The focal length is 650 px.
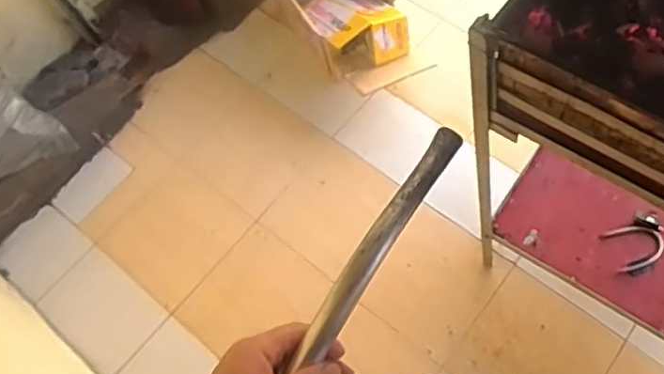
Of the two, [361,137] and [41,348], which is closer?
[41,348]

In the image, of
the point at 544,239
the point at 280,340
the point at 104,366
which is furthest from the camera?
the point at 104,366

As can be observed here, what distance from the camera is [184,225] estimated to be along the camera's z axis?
1.661 meters

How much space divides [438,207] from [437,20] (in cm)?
56.5

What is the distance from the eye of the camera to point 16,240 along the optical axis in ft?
5.395

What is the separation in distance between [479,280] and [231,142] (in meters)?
0.756

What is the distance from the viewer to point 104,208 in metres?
1.679

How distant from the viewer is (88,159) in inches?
68.07

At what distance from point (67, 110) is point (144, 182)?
0.265m

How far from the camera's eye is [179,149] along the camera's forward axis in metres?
1.780

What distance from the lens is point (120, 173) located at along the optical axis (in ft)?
5.665

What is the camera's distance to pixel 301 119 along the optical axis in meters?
1.814

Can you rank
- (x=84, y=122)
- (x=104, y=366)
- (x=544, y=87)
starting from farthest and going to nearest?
1. (x=84, y=122)
2. (x=104, y=366)
3. (x=544, y=87)

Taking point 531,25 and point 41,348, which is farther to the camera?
point 41,348

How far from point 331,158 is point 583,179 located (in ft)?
2.195

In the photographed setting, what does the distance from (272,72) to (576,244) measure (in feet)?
3.200

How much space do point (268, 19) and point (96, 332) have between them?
3.051 feet

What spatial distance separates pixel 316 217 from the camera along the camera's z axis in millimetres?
1643

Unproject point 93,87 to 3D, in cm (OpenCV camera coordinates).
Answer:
(-62.2, -26.8, 179.8)

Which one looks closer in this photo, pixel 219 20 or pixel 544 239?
pixel 544 239

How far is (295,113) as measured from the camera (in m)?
1.824

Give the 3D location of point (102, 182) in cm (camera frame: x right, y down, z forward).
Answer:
(-56.1, -1.7, 171.1)

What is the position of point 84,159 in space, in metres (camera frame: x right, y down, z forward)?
(-0.611, -0.076, 1.720)
